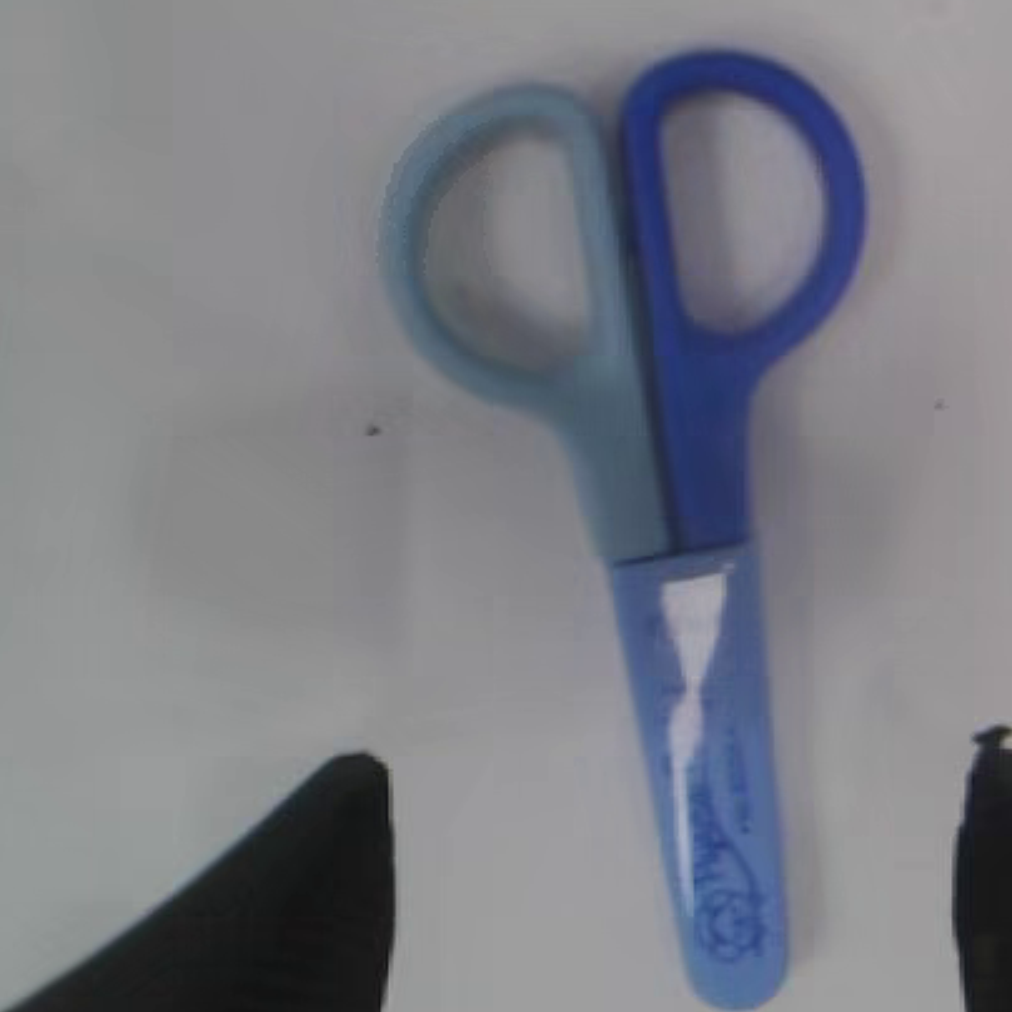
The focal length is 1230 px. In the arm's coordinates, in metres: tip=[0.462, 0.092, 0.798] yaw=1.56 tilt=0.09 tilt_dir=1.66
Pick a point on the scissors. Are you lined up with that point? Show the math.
Scissors: at (645, 407)
Going straight down, the gripper lands at: (650, 677)
Gap right in the image ~ 0.000 m
Gap up in the image ~ 0.034 m
Image right, in the arm's axes = (cos(yaw), sin(yaw)) = (cos(1.56), sin(1.56)) = (0.011, 1.000)
Image up, in the arm's axes = (-sin(yaw), cos(yaw)) = (-1.000, 0.011)
Move = gap right * image right + gap up * image up = 0.000 * (0.011, 1.000) + 0.034 * (-1.000, 0.011) = (-0.034, 0.000) m
Goal = tip + move = (0.462, 0.092) + (-0.034, 0.000) = (0.428, 0.092) m
Distance to move = sqrt((-0.034)**2 + 0.000**2) = 0.034 m
Lined up (within 0.02 m)? 0.034 >= 0.02, so no
